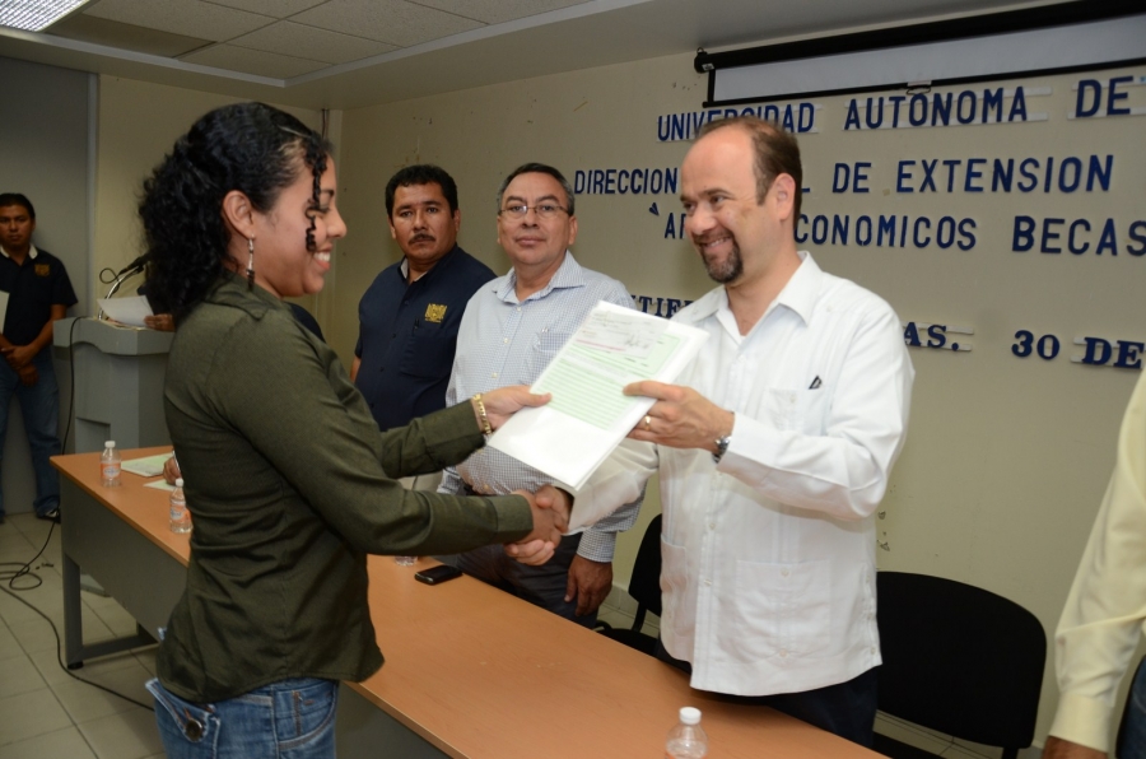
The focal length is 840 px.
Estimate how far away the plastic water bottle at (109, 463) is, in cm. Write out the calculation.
Endpoints: (110, 440), (110, 487)
True size ≈ 17.0 cm
Size in pixels = 487 − 440 = 47 px
Distance from the camera = focal length × true size / size in pixels = 840 × 17.0 / 47 = 303.8 cm
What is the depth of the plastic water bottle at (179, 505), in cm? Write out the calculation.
Endpoints: (176, 478), (183, 533)
True size ≈ 17.1 cm
Size in pixels = √((183 − 176)² + (533 − 478)²) = 55 px
Distance from the camera = focal length × true size / size in pixels = 840 × 17.1 / 55 = 261.2 cm
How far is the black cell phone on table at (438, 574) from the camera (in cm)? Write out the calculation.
Endpoints: (417, 581), (458, 568)
True size ≈ 11.4 cm
Size in pixels = √((458 − 417)² + (581 − 568)²) = 43 px
Distance from the camera = focal length × true size / size in pixels = 840 × 11.4 / 43 = 222.7 cm
